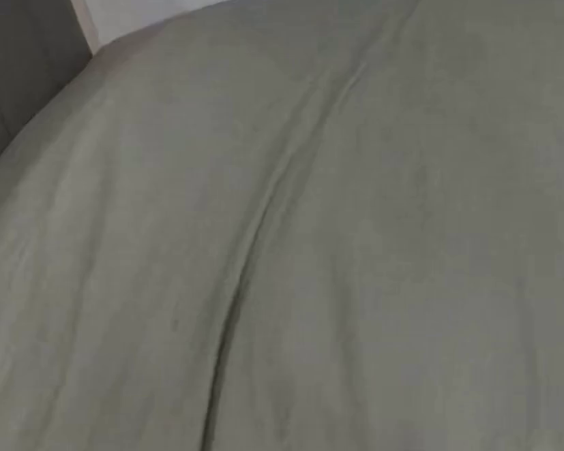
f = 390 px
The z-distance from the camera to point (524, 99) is 29 cm.
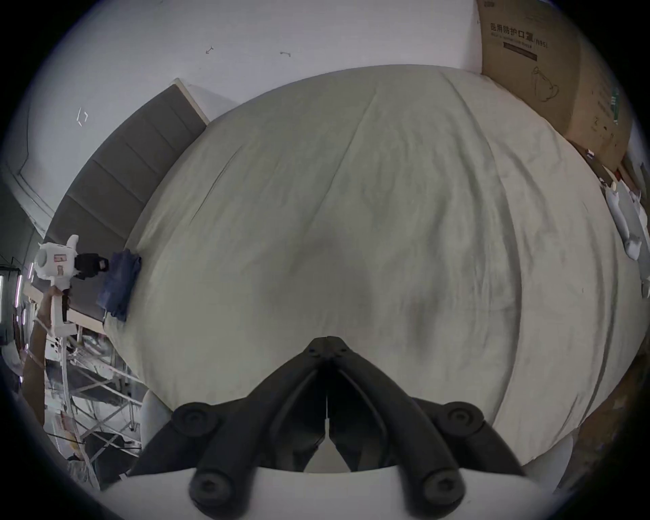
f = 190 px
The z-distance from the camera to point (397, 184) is 20 cm.
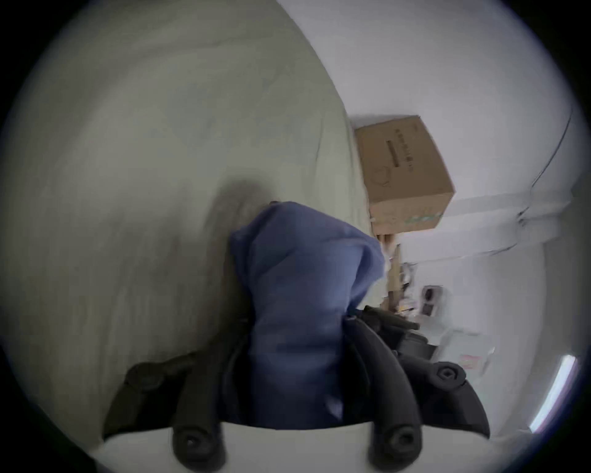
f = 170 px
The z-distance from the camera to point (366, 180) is 88 cm.
